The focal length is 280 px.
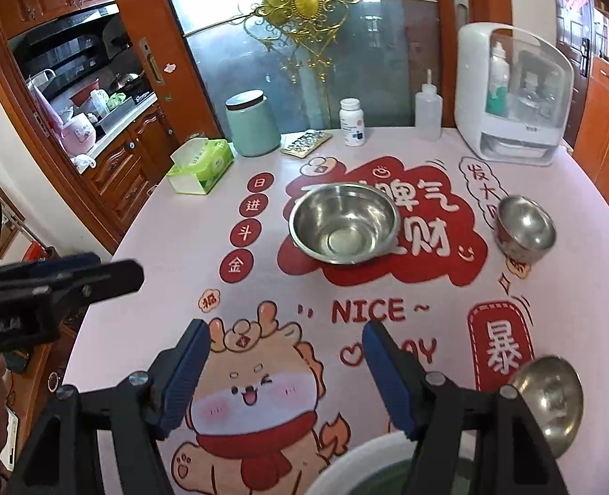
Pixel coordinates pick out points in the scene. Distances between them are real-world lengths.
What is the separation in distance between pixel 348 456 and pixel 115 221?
1.420 meters

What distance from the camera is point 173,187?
0.604 meters

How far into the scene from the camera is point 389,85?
56.7cm

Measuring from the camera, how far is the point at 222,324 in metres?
0.352

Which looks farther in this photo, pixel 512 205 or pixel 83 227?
pixel 83 227

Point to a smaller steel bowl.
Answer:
(525, 228)

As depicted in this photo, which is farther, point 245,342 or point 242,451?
point 245,342

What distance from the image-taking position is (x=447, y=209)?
1.359 feet

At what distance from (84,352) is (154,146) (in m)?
1.554

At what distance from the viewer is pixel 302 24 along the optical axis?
46.0 cm

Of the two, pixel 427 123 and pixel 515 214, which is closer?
pixel 515 214

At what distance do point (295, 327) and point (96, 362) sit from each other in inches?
13.60

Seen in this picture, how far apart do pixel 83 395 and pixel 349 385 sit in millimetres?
273

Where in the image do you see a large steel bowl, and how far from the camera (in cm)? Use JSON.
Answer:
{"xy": [344, 223], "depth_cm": 42.5}

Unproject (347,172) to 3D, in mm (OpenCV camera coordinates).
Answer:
(84, -146, 514)

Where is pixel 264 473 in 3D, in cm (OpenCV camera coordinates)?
(-3.9, 24.6, 22.1)

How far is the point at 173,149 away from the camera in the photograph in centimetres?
170.9

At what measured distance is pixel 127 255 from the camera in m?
0.479

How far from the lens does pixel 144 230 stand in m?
0.517
